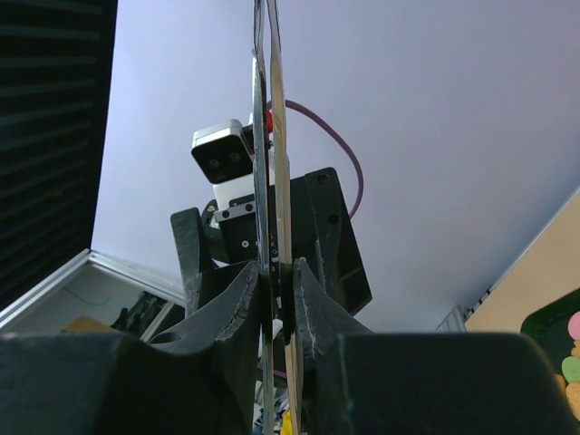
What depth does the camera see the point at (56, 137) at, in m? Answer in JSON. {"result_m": 2.378}
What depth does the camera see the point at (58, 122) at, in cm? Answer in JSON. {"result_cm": 233.7}
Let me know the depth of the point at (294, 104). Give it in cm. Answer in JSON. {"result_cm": 68.8}
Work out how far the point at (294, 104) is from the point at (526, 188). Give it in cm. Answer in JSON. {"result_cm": 47.1}
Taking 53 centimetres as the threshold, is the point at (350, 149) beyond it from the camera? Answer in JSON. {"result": true}
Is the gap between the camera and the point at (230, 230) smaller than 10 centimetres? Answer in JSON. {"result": false}
